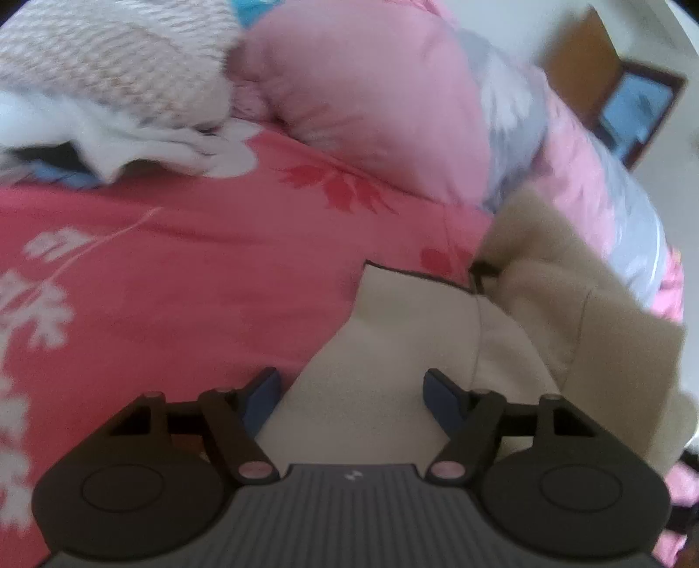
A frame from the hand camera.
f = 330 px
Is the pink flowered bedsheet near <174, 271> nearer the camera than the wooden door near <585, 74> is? Yes
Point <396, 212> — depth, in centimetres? Point <396, 212> sits about 36.8 centimetres away.
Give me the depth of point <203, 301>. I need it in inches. It's about 6.6 inches away.
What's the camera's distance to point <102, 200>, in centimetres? Maybe 16.4 centimetres.
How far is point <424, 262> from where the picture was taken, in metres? Point <424, 262> sits about 0.319 metres away.
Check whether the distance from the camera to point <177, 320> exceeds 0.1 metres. Yes
